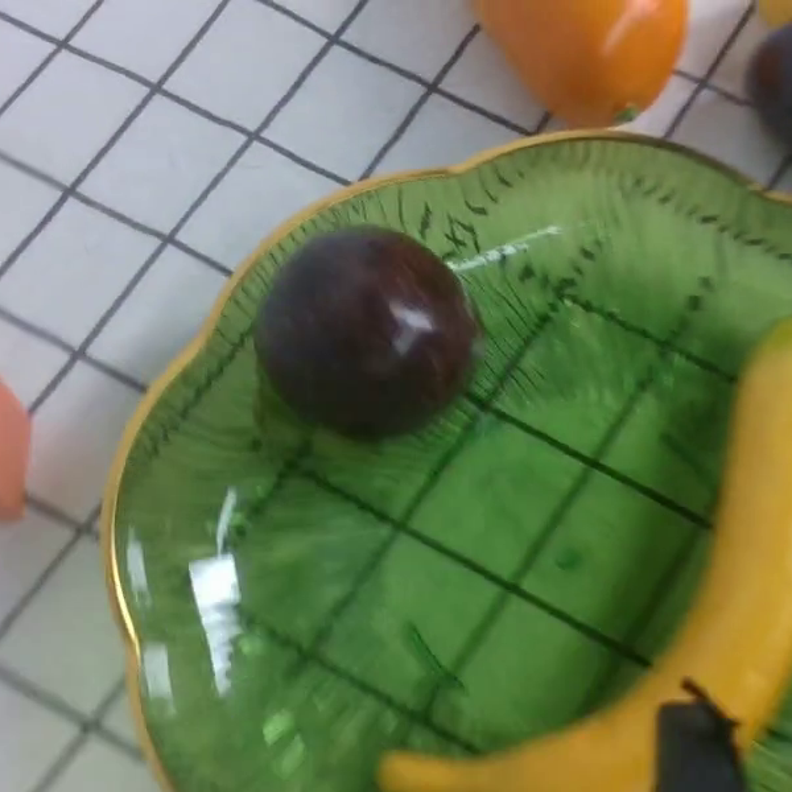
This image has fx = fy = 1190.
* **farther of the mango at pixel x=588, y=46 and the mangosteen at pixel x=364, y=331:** the mango
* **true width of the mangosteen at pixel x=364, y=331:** 5.6 cm
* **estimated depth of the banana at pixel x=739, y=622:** 30.0 cm
